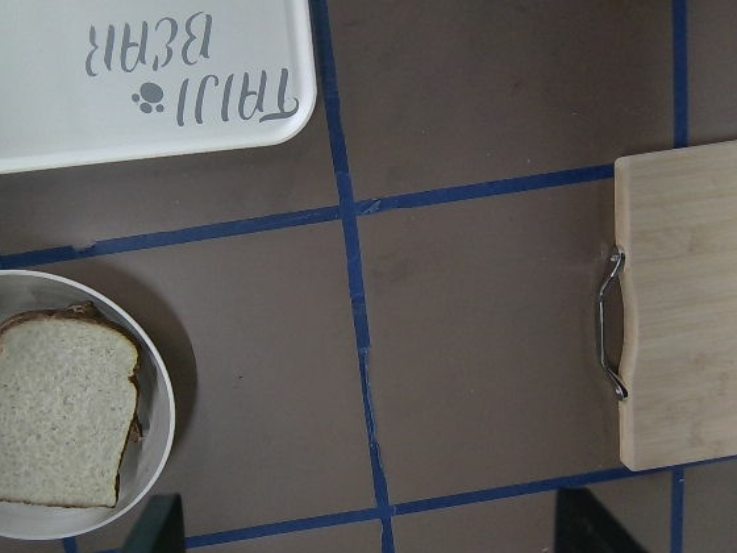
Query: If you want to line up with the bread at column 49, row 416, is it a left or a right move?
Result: left
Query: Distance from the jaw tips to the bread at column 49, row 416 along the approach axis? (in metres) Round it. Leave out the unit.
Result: 0.25
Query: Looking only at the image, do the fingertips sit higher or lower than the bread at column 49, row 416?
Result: lower
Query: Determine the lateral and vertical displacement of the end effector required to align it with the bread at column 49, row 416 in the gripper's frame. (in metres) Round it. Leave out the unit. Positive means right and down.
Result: -0.20, 0.06
